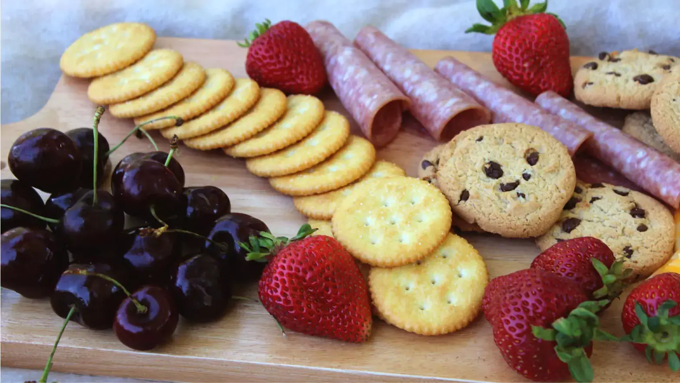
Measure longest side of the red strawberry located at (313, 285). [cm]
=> 5.5 centimeters
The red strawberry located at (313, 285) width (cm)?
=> 3.6 centimeters
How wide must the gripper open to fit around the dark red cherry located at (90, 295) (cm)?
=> 2.5 centimeters
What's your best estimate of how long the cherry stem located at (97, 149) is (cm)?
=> 3.7 centimeters
